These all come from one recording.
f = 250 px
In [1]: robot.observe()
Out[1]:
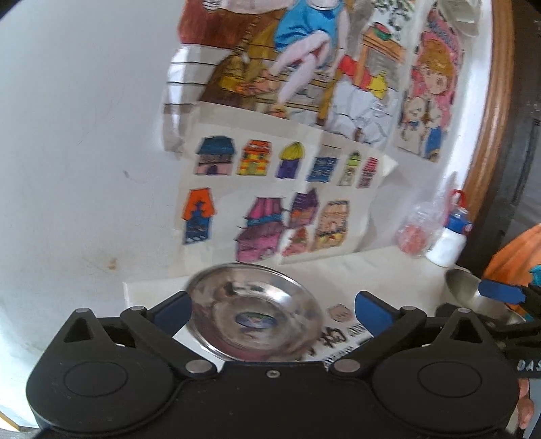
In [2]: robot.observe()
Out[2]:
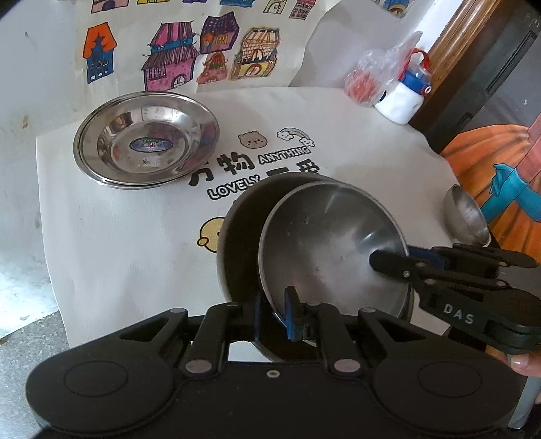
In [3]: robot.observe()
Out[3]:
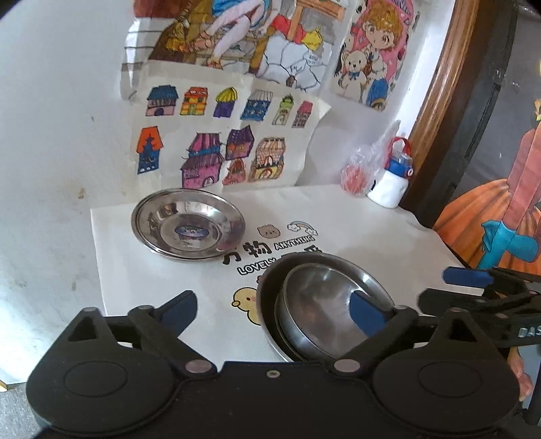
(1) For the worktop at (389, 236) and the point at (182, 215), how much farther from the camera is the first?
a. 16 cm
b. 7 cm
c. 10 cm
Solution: a.
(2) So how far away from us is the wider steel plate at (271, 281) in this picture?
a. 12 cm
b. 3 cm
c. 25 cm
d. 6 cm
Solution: c.
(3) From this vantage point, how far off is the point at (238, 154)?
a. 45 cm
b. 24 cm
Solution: a.
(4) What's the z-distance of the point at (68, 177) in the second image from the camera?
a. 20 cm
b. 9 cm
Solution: a.
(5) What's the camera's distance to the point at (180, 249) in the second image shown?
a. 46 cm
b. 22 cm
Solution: b.
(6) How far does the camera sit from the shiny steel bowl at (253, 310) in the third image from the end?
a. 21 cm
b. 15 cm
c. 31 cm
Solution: c.
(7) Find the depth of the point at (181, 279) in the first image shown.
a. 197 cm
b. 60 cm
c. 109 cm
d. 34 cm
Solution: d.
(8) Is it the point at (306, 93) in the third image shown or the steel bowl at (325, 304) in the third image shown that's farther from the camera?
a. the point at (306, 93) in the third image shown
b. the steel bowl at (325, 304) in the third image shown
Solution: a.
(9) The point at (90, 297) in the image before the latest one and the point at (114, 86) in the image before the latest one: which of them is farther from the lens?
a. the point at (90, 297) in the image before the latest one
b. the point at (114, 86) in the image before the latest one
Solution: b.
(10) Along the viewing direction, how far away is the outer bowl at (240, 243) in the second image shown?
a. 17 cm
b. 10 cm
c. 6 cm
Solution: a.
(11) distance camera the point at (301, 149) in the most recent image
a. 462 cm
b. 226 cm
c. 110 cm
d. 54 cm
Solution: d.
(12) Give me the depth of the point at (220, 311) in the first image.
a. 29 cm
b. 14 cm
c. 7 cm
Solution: a.
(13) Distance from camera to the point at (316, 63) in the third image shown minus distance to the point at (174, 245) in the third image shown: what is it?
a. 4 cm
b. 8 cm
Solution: b.
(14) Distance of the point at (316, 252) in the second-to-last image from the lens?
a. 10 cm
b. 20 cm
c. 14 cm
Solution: b.
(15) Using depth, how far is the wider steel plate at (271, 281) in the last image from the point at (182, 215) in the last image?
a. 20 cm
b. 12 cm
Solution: a.
